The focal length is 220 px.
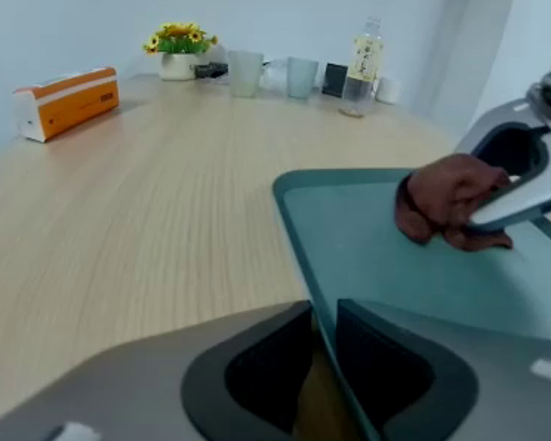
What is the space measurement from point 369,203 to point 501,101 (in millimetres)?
1115

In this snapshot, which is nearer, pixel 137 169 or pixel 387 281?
pixel 387 281

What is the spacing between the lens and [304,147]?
0.278m

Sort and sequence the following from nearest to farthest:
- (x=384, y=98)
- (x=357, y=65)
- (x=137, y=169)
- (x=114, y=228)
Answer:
(x=114, y=228)
(x=137, y=169)
(x=357, y=65)
(x=384, y=98)

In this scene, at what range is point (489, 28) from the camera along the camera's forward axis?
1.477 feet

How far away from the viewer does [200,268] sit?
5.21 inches

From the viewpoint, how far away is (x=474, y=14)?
1.579 feet

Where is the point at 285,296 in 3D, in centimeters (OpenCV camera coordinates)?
(0.4, 4.2, 12.2)

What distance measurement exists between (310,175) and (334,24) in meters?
0.805

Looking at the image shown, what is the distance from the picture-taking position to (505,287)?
0.117 m

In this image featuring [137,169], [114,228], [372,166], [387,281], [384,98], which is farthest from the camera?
[384,98]

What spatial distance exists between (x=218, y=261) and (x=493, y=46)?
46.84 inches

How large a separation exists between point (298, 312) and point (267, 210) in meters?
0.094

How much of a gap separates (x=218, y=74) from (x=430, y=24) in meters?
0.912

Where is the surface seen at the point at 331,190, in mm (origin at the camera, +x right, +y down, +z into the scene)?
(52, -28, 203)

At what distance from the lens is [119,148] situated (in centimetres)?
23.6

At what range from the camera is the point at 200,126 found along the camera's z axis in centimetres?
30.1

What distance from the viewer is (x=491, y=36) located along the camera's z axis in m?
0.458

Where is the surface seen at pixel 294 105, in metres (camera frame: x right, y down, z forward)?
(0.033, -0.248, 0.445)

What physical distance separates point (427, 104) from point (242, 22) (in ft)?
3.005

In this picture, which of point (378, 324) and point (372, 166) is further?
point (372, 166)

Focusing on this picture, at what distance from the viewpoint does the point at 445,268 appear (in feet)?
0.443

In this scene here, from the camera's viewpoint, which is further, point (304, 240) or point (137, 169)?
point (137, 169)
